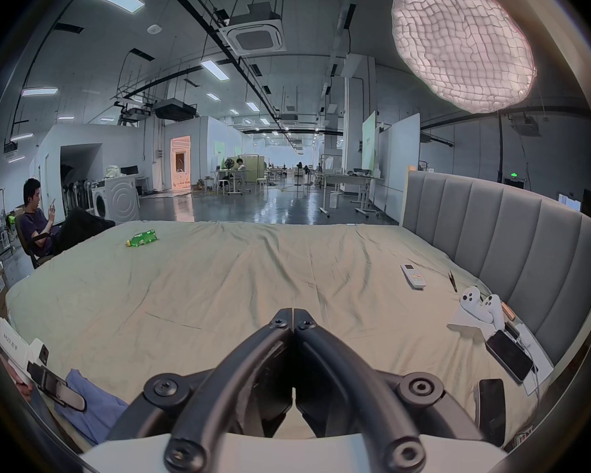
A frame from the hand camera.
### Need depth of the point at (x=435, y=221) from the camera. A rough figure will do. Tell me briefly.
Maybe 71 cm.

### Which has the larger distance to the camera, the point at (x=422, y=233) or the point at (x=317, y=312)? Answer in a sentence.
The more distant is the point at (x=422, y=233).

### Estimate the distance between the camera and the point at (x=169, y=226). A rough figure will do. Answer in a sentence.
It's about 95 cm away.

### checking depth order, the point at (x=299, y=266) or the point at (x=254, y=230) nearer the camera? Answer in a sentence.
The point at (x=299, y=266) is nearer the lens.

